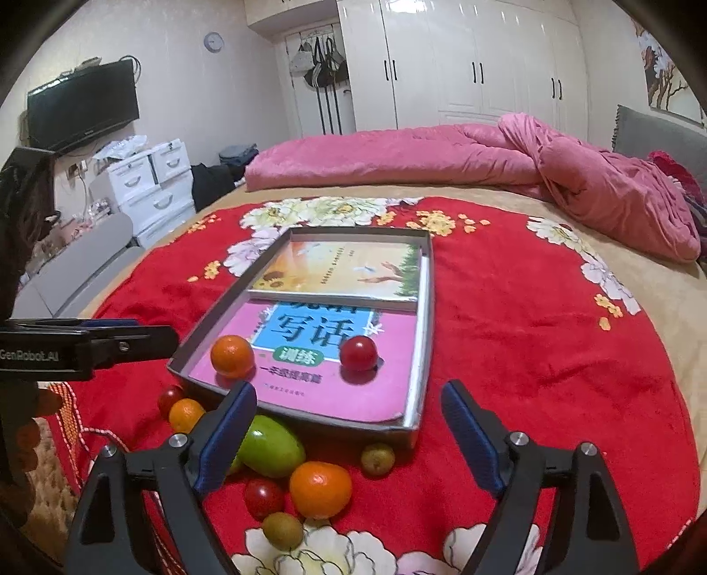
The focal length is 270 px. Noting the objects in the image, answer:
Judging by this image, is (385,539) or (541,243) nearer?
(385,539)

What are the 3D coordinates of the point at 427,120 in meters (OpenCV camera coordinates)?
(0.711, -1.759, 2.004)

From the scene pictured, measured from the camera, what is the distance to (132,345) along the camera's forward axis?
0.335 feet

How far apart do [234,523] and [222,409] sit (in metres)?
0.130

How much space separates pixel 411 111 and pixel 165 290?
2.578 meters

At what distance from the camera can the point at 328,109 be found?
2.617 m

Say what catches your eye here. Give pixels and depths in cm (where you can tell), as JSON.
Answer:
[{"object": "television", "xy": [84, 104]}, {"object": "red fruit", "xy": [359, 353], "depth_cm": 21.5}, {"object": "shallow grey tray", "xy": [425, 309]}]

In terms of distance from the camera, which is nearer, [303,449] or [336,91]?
[303,449]

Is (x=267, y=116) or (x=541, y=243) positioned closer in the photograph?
(x=541, y=243)

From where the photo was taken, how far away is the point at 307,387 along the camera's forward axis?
220 millimetres

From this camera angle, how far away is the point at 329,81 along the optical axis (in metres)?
2.338

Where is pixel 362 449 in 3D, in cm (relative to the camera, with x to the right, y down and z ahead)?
(0.8, 10.1, 17.7)

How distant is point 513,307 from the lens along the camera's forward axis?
25.8 cm

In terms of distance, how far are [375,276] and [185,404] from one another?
0.247 metres

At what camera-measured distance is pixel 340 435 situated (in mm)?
172

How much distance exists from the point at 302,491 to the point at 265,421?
0.182 ft

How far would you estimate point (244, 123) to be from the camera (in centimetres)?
206.9

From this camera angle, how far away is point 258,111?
2.197m
